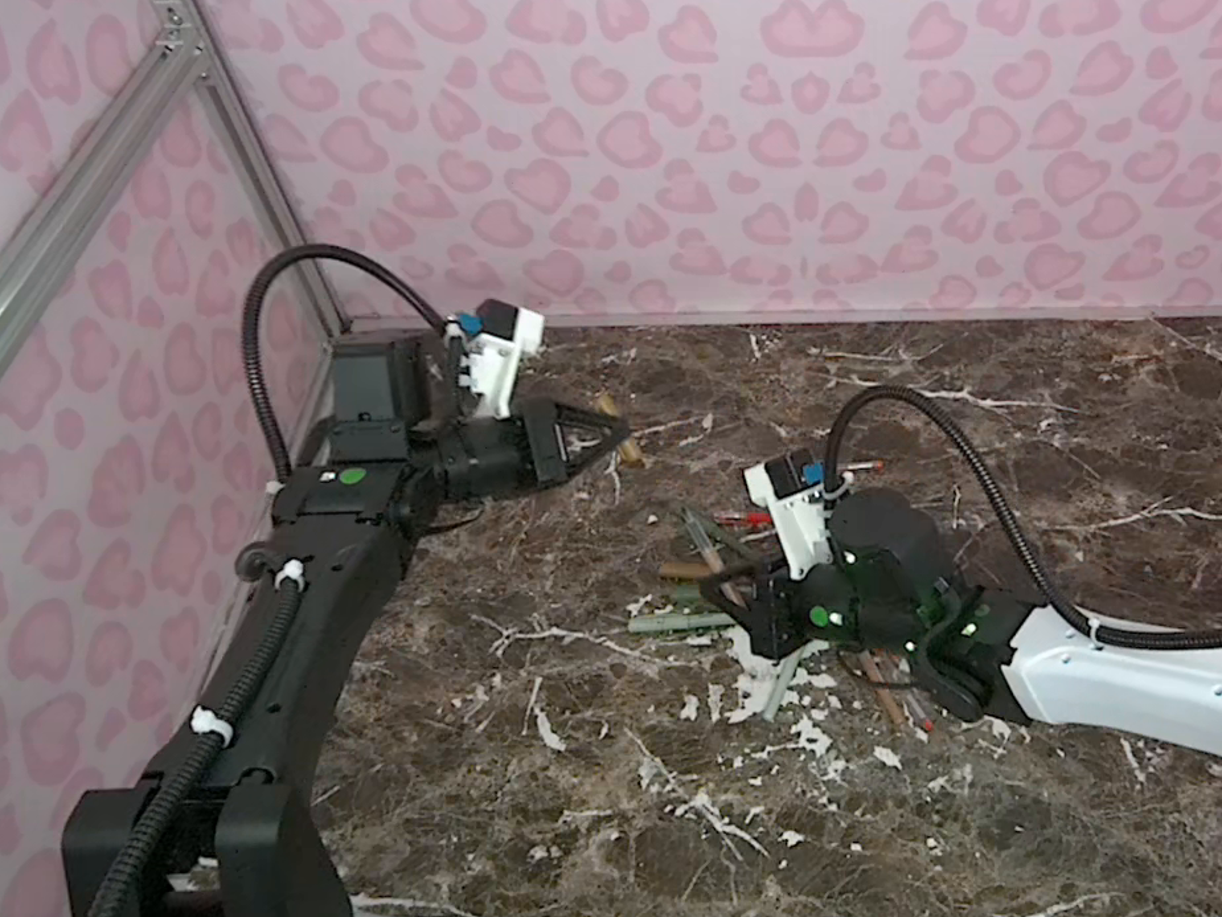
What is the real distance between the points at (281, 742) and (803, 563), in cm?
38.6
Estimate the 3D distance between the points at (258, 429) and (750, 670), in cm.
49.9
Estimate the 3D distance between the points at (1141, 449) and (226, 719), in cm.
94.2
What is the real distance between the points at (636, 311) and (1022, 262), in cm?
48.5
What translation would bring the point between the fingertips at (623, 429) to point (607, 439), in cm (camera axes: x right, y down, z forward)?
-1.0, 0.8, -2.1
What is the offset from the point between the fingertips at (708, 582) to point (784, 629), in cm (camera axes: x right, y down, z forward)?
6.1, 1.9, -8.4
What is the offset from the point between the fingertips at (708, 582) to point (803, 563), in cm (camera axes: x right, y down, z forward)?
7.5, -2.8, -7.4
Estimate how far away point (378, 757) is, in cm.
88.9
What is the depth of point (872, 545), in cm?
64.1
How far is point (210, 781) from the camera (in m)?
0.432
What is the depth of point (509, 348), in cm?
74.3
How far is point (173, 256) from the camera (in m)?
0.966
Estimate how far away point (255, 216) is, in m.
1.099
